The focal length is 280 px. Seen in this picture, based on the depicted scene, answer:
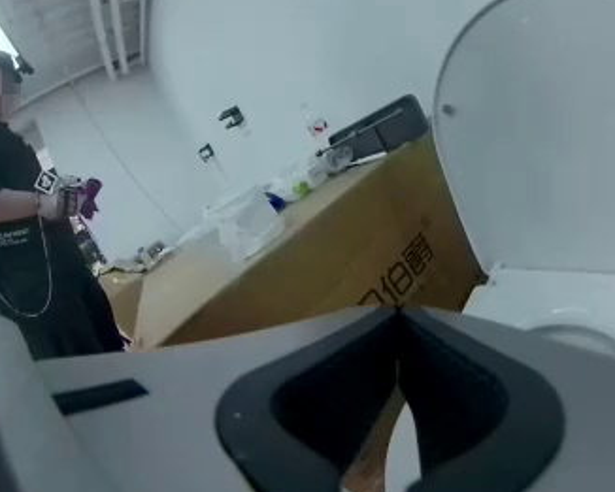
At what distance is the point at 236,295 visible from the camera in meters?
0.455

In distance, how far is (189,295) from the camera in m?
0.516

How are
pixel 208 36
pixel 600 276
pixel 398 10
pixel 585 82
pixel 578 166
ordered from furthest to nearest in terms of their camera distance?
1. pixel 208 36
2. pixel 398 10
3. pixel 600 276
4. pixel 578 166
5. pixel 585 82

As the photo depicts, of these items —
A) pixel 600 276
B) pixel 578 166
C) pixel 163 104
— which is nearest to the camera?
pixel 578 166

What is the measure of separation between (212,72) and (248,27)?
2.260 feet

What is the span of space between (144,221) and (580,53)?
3851mm

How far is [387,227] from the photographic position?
0.581 metres

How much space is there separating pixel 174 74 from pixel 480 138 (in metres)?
2.863

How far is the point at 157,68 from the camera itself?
2.792 metres

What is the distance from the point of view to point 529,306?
0.351 m

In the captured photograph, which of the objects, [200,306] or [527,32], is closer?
[527,32]

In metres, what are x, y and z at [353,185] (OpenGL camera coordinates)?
(0.086, 0.114, -0.541)

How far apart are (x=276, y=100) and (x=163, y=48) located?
1920mm

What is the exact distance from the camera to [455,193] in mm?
410

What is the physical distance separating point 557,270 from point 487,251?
0.122 metres

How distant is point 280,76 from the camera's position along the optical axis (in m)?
1.107

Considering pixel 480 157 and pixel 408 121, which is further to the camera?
pixel 408 121

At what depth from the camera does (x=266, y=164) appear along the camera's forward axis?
5.897 feet

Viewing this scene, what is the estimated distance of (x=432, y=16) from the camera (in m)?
0.468

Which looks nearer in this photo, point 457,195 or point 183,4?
point 457,195

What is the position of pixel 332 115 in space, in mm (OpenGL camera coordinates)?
(76, 480, -1000)

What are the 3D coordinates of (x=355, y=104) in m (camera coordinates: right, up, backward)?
(0.141, 0.465, -0.865)

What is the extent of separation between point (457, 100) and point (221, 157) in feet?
8.174
